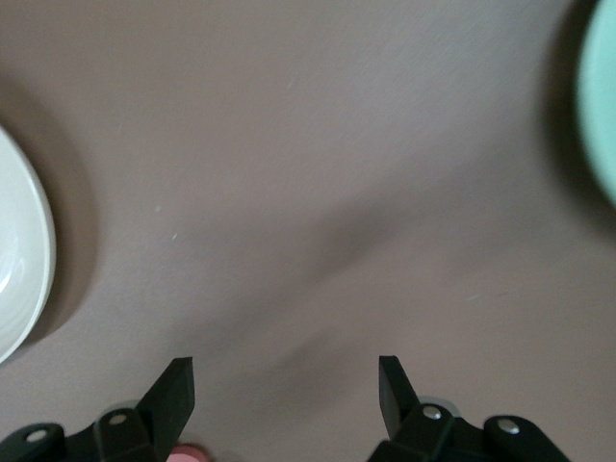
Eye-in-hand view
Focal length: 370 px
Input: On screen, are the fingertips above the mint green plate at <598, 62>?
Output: No.
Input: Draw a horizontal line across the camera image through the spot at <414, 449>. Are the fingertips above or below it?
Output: In the camera image, the fingertips are above the spot at <414, 449>.
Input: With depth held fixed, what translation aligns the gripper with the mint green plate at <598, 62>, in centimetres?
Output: Jog 15.9 cm to the right and 14.4 cm up.
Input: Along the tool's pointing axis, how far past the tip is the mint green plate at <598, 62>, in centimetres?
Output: 4.2 cm ahead.
